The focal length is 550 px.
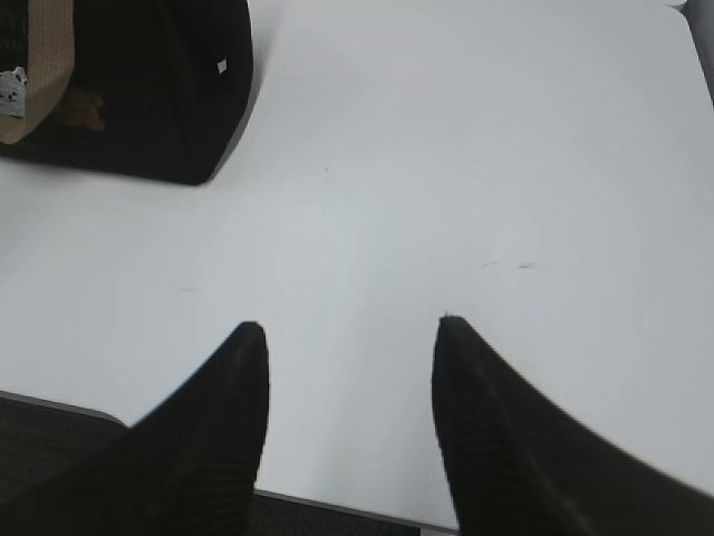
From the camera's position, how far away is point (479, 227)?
1.368ft

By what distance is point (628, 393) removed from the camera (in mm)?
340

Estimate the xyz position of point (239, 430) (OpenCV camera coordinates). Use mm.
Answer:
(-20, 30, 91)

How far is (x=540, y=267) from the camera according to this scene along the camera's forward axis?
0.396m

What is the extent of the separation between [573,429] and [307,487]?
0.256 m

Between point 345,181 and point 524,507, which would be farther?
point 345,181

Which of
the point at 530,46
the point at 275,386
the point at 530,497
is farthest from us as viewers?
the point at 530,46

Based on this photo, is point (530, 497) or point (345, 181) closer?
point (530, 497)

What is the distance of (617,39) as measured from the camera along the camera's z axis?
575mm

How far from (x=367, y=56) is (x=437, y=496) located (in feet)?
1.359

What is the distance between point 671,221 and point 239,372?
0.425m

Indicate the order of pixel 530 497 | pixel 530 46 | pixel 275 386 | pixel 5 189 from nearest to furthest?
pixel 530 497
pixel 275 386
pixel 5 189
pixel 530 46

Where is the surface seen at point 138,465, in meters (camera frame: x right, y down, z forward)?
(-0.027, 0.027, 0.068)

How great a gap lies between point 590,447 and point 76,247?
395 mm

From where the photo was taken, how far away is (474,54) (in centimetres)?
55.4

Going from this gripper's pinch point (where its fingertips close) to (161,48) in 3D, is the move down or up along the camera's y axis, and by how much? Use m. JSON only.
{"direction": "up", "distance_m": 0.168}

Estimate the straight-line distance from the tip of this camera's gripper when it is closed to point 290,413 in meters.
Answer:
0.222

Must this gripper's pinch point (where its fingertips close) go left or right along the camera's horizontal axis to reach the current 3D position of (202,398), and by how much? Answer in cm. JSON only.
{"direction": "left", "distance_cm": 2.3}

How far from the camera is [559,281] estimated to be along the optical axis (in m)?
0.389

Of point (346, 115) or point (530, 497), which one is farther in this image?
point (346, 115)

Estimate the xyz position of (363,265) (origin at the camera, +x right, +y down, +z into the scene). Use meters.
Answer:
(0.003, 0.013, 0.392)

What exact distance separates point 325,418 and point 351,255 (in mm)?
120

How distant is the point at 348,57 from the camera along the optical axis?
21.71 inches

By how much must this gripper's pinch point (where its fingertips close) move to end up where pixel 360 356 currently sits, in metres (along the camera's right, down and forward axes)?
(0.002, 0.044, 0.229)

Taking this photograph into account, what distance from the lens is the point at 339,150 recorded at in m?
0.468

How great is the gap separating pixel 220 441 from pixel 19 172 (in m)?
0.452

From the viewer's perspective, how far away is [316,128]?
0.485 metres
